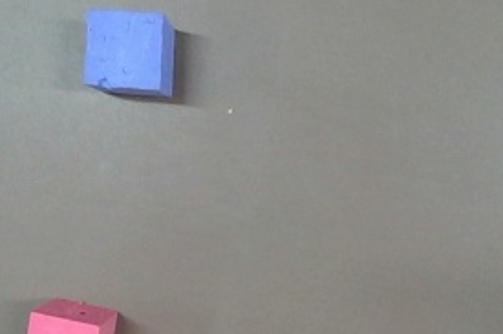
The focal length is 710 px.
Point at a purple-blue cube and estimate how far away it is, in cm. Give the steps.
Location: (128, 44)
Edge pixels: (87, 51), (173, 54)
Apparent span = sqrt((173 - 87)^2 + (54 - 51)^2) = 86 px
Actual span ≈ 6.7 cm
Depth = focal length * actual span / apparent span = 710 * 6.7 / 86 = 55.3 cm
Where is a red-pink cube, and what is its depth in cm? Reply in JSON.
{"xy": [72, 333], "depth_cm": 59.1}
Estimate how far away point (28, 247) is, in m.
0.640
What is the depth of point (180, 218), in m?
0.633
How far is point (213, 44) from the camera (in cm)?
61.0
